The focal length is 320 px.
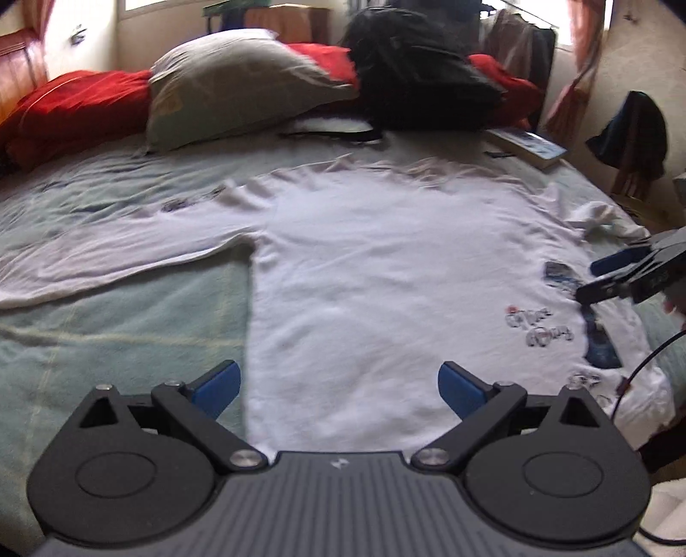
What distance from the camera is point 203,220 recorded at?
0.341m

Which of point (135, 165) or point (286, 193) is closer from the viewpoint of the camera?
point (286, 193)

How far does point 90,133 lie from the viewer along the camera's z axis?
1.793 feet

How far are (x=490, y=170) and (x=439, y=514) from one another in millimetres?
583

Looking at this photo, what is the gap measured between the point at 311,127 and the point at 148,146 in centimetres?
33.9

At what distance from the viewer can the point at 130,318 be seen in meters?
0.234

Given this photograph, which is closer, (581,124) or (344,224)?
(344,224)

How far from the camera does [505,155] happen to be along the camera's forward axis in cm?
62.1

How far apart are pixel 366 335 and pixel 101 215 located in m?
0.392

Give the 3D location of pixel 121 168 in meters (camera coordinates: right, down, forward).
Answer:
(-0.405, -0.224, 0.461)

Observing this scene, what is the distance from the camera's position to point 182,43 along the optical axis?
156.2cm

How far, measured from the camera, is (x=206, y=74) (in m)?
0.522

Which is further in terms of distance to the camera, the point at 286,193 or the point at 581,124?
the point at 581,124

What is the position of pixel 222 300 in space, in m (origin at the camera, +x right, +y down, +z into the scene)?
(-0.100, 0.009, 0.260)

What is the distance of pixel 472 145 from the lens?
0.624 m

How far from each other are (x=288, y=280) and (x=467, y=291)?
0.549 feet

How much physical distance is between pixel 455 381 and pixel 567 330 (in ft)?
0.771

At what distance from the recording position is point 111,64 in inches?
56.01

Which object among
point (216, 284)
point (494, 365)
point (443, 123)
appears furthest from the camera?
point (443, 123)

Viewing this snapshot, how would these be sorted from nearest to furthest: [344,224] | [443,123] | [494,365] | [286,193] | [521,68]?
[494,365]
[344,224]
[286,193]
[443,123]
[521,68]

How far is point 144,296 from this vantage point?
0.254m

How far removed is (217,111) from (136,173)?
204 millimetres

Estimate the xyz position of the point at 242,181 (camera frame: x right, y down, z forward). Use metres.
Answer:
(-0.139, -0.153, 0.422)
